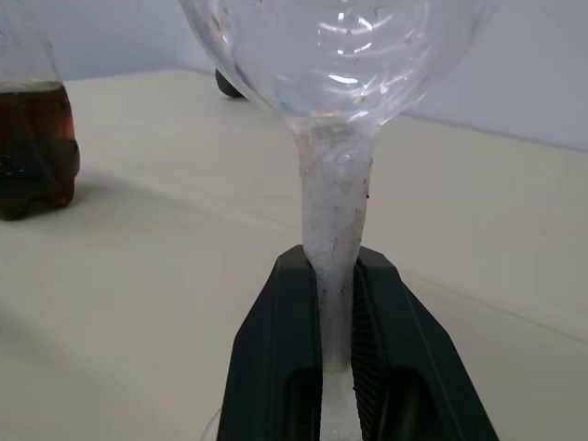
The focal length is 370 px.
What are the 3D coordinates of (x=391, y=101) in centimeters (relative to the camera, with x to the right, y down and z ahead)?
(2.3, -2.9, 8.9)

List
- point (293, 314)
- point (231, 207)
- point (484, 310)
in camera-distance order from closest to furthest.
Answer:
point (293, 314)
point (484, 310)
point (231, 207)

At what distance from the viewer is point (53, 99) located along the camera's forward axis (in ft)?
0.707

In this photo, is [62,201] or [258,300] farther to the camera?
[62,201]

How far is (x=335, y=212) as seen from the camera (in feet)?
0.247

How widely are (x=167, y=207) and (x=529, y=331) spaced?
0.240m

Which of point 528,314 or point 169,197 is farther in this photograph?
point 169,197

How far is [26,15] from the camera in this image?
8.08 inches

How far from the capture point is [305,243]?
80 mm

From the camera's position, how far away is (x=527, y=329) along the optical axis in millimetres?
194

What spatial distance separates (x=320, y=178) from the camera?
0.075m

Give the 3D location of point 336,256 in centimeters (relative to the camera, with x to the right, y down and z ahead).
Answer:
(0.9, 0.8, 7.7)

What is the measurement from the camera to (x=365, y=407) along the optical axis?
68 mm

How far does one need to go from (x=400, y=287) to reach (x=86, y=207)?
25.5cm

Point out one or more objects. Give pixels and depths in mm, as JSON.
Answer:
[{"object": "little dark drink", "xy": [32, 139], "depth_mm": 211}]

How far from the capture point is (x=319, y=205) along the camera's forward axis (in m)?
0.076

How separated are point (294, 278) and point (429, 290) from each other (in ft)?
0.547

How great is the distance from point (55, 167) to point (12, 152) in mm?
24
